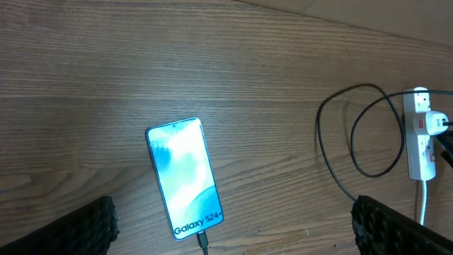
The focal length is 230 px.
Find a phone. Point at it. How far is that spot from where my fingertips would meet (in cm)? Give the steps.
Where the fingertips would meet: pixel (224, 209), depth ≈ 9.5 cm
Phone: pixel (177, 142), depth ≈ 31.5 cm
Ahead = object depth - fingertip depth = 31.5 - 9.5 = 22.0 cm
Right of the fingertips ≈ -6.7 cm
Down from the fingertips ≈ -1.3 cm
Distance = sqrt(ahead^2 + right^2 + down^2) = sqrt(22.0^2 + (-6.7)^2 + (-1.3)^2) = 23.0 cm
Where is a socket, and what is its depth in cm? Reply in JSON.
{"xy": [415, 101], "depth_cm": 50.3}
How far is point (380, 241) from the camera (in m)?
0.07
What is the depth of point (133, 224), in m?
0.29
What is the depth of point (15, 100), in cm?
25.7
